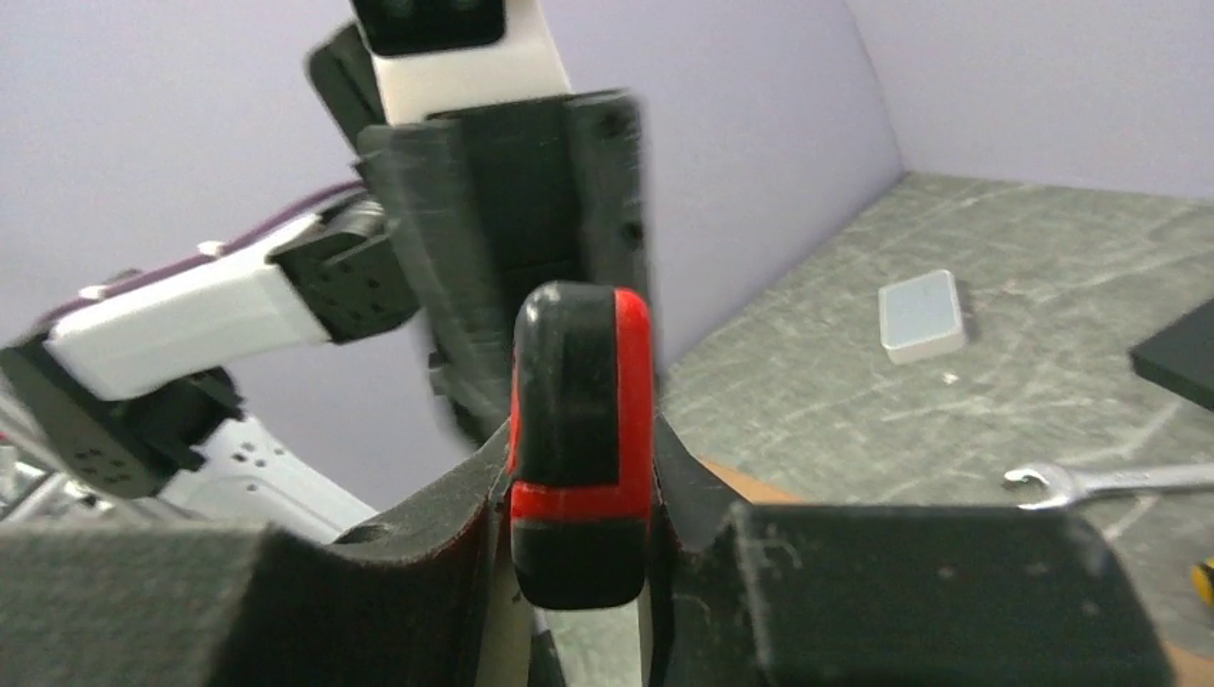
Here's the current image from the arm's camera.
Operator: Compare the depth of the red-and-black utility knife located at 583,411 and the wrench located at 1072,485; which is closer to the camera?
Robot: the red-and-black utility knife
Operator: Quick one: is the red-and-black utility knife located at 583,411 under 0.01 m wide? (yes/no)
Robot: no
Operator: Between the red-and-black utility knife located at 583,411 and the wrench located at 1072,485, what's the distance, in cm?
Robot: approx. 46.1 cm
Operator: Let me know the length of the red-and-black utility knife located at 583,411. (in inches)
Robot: approx. 1.8 in
